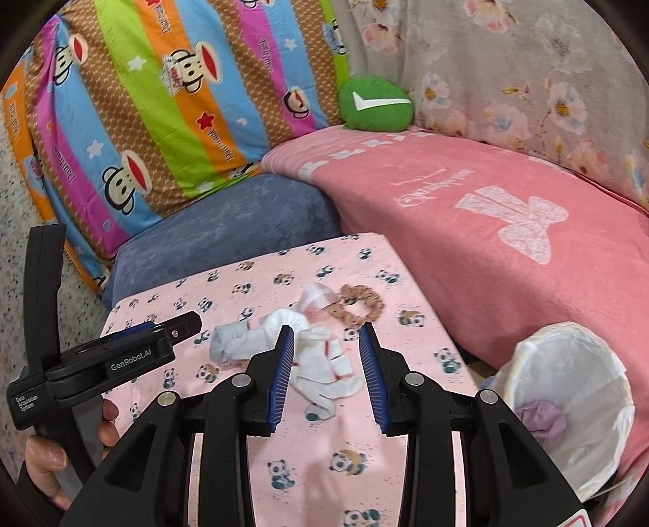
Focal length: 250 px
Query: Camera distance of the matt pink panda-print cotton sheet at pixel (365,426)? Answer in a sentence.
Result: The matt pink panda-print cotton sheet at pixel (365,426) has a depth from the camera of 224 mm.
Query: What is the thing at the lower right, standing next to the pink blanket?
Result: It is a bin lined with a white plastic bag.
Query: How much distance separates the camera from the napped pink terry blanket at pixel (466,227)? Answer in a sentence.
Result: The estimated depth of the napped pink terry blanket at pixel (466,227) from the camera is 373 mm.
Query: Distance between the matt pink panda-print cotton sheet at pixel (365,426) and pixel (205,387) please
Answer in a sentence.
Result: The actual distance between the matt pink panda-print cotton sheet at pixel (365,426) and pixel (205,387) is close to 209 mm.
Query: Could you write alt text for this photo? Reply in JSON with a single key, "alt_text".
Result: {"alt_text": "Black grippers with blue tips over a pink panda-print cloth with white socks and scrunchies on it, beside a pink blanket and a bin lined with a white bag."}
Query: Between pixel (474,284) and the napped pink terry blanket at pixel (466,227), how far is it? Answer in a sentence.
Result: In the real scene, the napped pink terry blanket at pixel (466,227) and pixel (474,284) are separated by 97 mm, point to point.
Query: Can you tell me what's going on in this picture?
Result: Black gripper jaws with blue tips reach toward a panda-print surface holding a few socks and hair ties, with a pink blanket, a colourful cartoon fabric and a lined bin around it.
